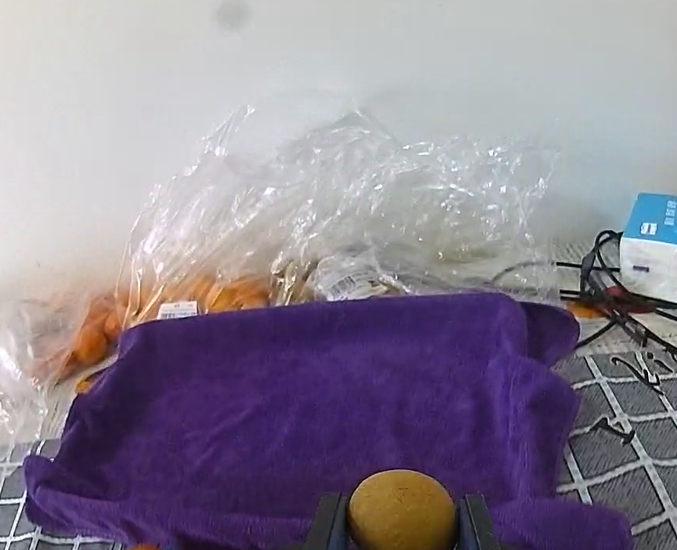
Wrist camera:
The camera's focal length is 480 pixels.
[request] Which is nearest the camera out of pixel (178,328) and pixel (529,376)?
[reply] pixel (529,376)
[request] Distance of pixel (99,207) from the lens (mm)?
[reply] around 527 mm
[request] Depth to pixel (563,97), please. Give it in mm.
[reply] around 449 mm
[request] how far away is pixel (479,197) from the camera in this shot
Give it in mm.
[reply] around 410 mm
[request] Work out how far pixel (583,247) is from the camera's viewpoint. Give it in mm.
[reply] around 478 mm
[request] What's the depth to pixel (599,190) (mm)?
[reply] around 486 mm
